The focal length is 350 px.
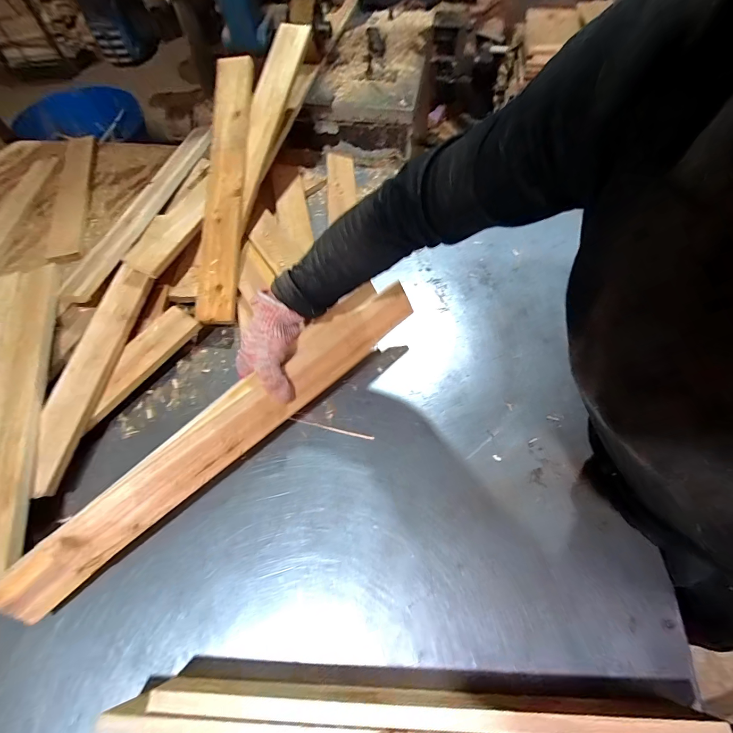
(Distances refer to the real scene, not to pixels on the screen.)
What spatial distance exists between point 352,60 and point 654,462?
1.042 metres

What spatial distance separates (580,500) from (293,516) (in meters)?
0.354

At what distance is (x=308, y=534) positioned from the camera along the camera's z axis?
1.389ft

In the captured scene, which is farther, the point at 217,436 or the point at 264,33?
the point at 264,33

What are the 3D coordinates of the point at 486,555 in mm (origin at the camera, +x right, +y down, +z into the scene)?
(139, 217, 403)

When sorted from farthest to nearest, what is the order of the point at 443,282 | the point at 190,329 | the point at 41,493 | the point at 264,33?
the point at 264,33 > the point at 443,282 > the point at 190,329 > the point at 41,493

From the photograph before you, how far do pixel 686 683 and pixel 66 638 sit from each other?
63.4 centimetres

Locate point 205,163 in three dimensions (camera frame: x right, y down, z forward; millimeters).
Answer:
(-331, -417, 717)

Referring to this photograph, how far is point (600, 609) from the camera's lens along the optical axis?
37.9 centimetres

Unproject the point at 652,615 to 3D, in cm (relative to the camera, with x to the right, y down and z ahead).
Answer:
(30.5, 26.5, 37.3)

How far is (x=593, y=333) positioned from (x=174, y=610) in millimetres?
486

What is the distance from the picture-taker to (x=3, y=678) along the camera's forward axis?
356 millimetres

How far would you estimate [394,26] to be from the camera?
0.947 m

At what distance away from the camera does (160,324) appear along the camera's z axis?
0.533 m

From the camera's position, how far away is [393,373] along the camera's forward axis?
526 mm

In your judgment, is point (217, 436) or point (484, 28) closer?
point (217, 436)

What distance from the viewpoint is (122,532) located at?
0.380m

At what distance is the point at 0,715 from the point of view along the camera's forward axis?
342mm

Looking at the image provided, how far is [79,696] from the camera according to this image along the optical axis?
0.350 metres

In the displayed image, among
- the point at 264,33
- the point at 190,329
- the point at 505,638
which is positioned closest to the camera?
the point at 505,638

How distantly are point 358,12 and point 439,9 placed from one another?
0.756 feet

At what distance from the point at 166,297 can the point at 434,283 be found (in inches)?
17.89
